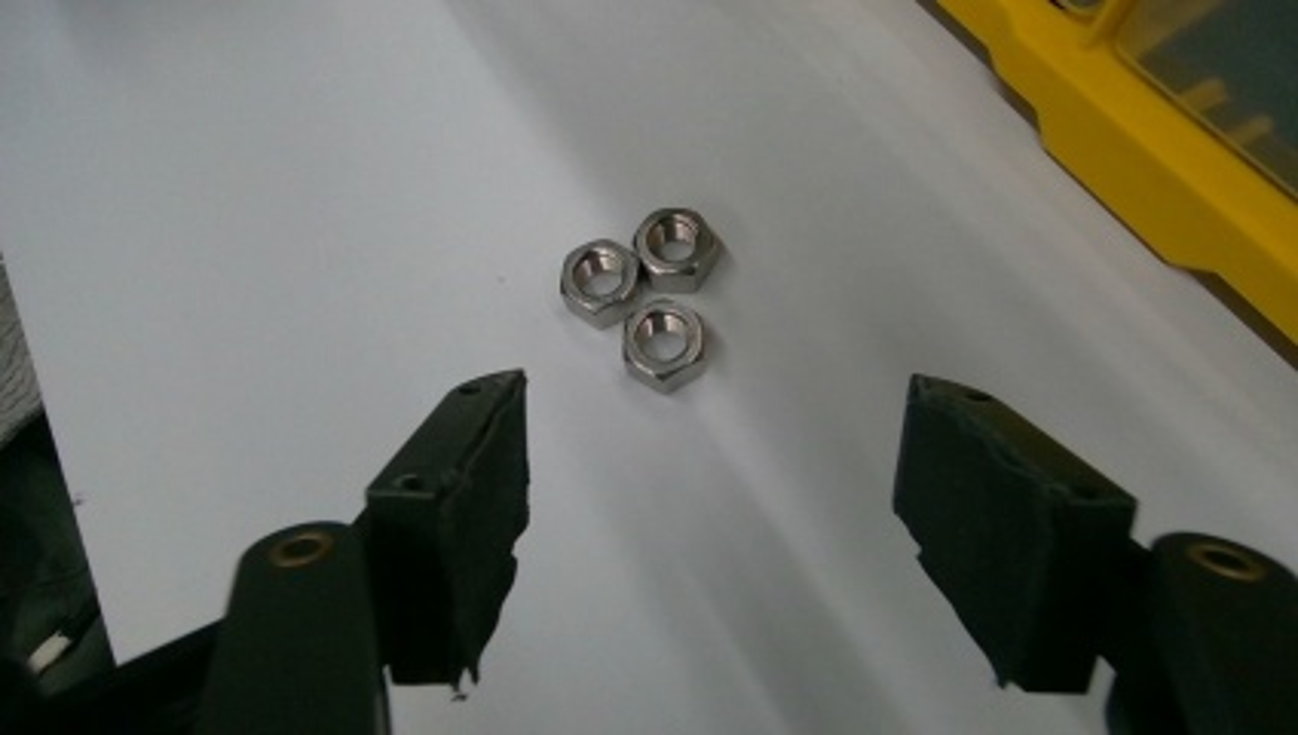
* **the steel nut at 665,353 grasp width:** 2.0 centimetres.
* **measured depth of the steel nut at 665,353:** 18.2 centimetres.
